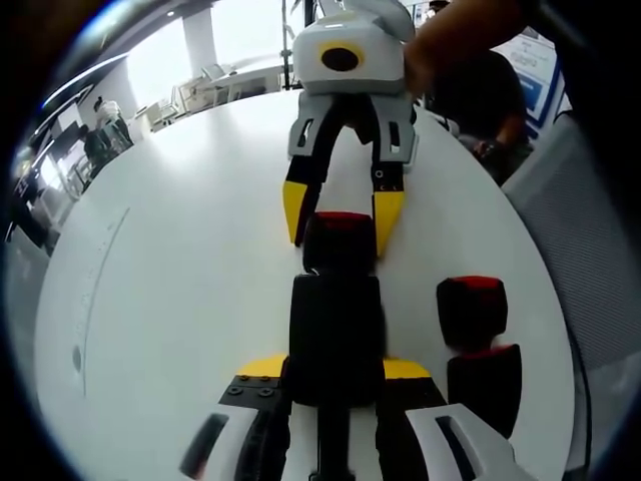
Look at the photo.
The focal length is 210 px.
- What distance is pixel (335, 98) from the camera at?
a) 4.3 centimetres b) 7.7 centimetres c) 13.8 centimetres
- c)
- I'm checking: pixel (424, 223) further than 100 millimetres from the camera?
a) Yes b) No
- a)
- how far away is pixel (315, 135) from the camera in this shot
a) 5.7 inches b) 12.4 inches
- a)
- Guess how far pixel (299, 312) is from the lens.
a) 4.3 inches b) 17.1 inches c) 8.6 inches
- a)
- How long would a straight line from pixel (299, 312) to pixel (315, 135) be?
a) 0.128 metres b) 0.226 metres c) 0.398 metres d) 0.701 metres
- a)
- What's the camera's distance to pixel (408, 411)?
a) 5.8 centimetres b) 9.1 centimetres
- a)
